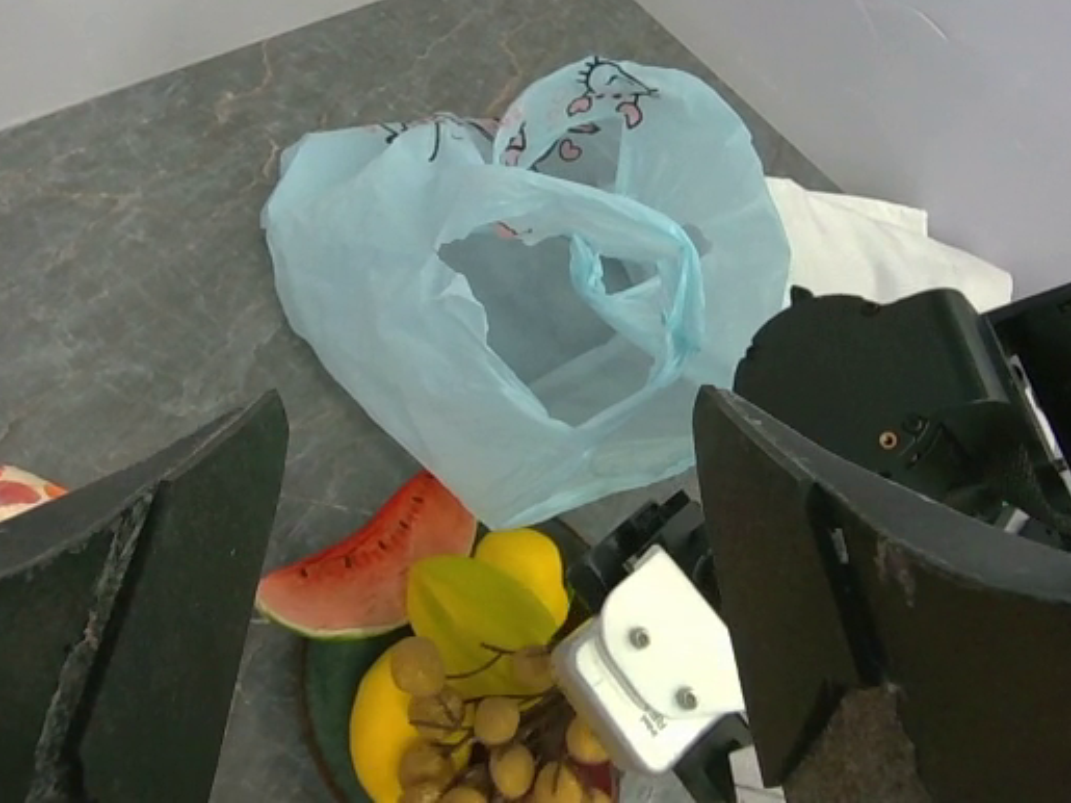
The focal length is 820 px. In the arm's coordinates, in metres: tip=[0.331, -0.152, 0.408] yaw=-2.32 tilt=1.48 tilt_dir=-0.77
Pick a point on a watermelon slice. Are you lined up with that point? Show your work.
Watermelon slice: pixel (344, 593)
Spot straight below the gripper: (323, 707)
Error right in the picture ≈ 0.003 m
Error up in the picture ≈ 0.054 m
Picture right, in the arm's axes = (cos(yaw), sin(yaw)) = (cos(-2.32), sin(-2.32)) = (-0.681, -0.732)
Picture up, in the arm's axes = (-sin(yaw), cos(yaw)) = (0.732, -0.681)
Move = error right × picture right + error up × picture up = 0.003 × (-0.681, -0.732) + 0.054 × (0.732, -0.681) = (0.037, -0.039) m
Goal = tip + move = (0.331, -0.152) + (0.037, -0.039) = (0.368, -0.191) m
Length of the move = √(0.037² + (-0.039)²) = 0.054 m
Lined up (within 0.02 m)? 0.054 ≥ 0.02, so no
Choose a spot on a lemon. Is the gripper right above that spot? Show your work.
Lemon: pixel (523, 554)
Spot straight below the gripper: (323, 707)
Error right in the picture ≈ 0.103 m
Error up in the picture ≈ 0.080 m
Picture right, in the arm's axes = (cos(yaw), sin(yaw)) = (cos(-2.32), sin(-2.32)) = (-0.681, -0.732)
Picture up, in the arm's axes = (-sin(yaw), cos(yaw)) = (0.732, -0.681)
Move = error right × picture right + error up × picture up = 0.103 × (-0.681, -0.732) + 0.080 × (0.732, -0.681) = (-0.012, -0.130) m
Goal = tip + move = (0.331, -0.152) + (-0.012, -0.130) = (0.319, -0.282) m
Length of the move = √((-0.012)² + (-0.130)²) = 0.131 m
Lined up (within 0.02 m)? 0.131 ≥ 0.02, so no
